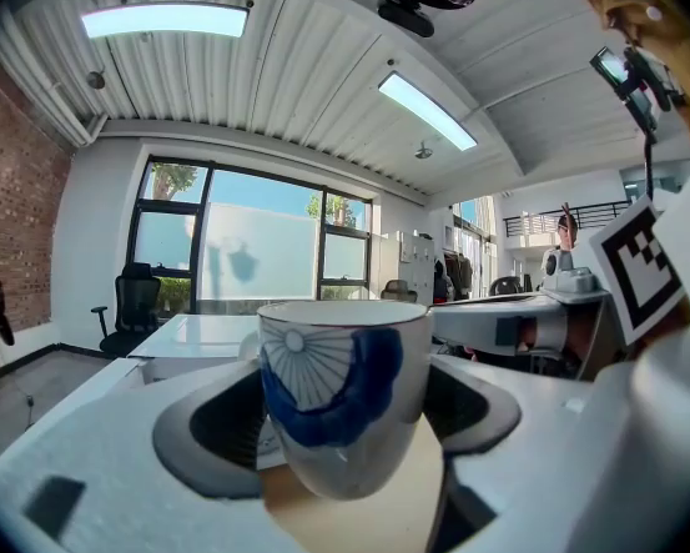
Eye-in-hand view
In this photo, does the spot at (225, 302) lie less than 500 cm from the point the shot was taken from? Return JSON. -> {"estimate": true}
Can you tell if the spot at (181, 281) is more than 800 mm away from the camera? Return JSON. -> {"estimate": true}
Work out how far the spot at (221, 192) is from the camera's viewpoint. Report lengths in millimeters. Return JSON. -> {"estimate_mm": 2034}
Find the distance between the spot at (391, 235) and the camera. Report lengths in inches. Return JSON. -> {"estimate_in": 107.7}
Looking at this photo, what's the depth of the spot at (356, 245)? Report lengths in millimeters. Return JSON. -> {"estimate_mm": 3035}
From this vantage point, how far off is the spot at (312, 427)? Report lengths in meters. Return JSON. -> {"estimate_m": 0.070}
